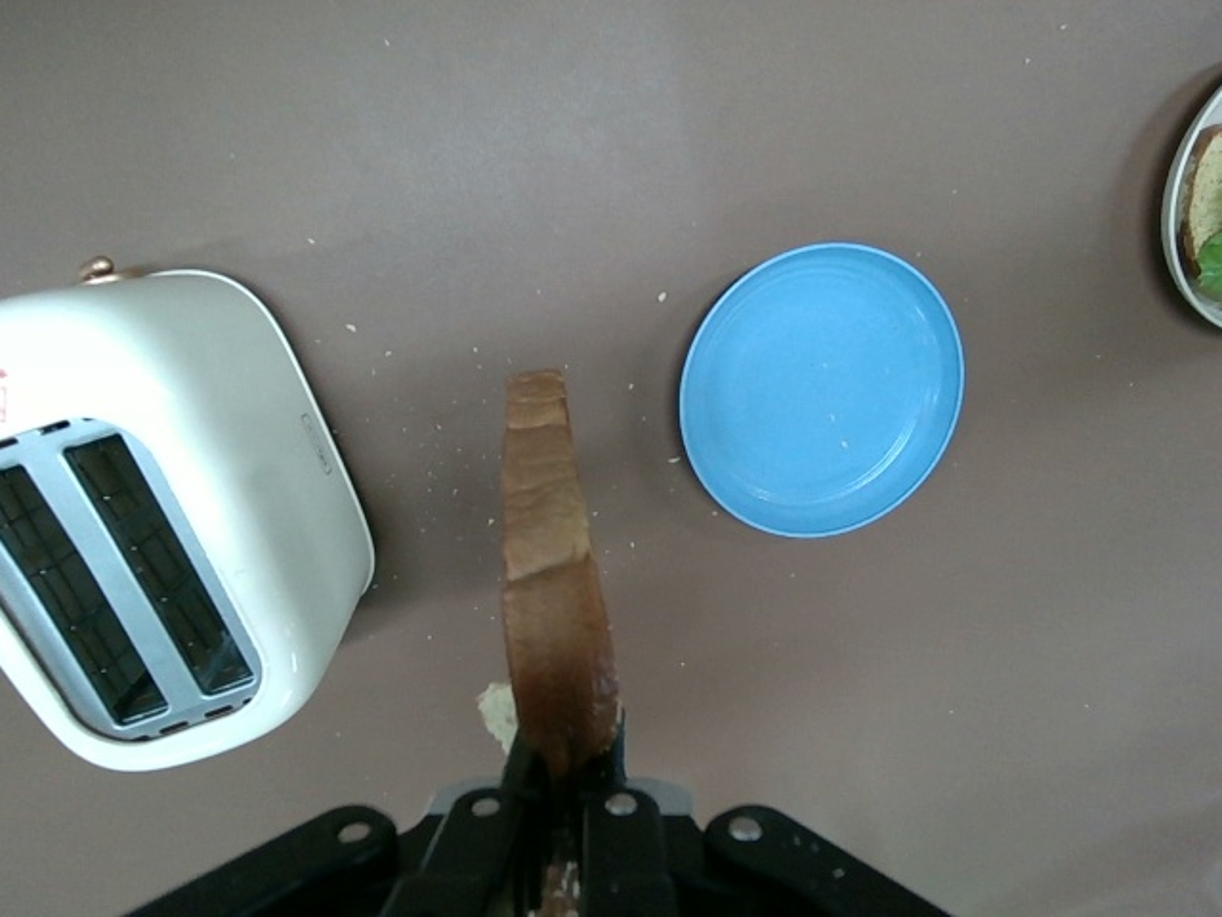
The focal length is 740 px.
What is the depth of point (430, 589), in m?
0.516
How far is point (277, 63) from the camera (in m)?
0.411
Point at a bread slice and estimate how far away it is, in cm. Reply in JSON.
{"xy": [558, 629], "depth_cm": 13.4}
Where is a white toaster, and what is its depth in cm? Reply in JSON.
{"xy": [188, 545], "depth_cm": 32.3}
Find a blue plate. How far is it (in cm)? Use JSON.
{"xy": [821, 392], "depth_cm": 50.8}
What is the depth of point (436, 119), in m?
0.431
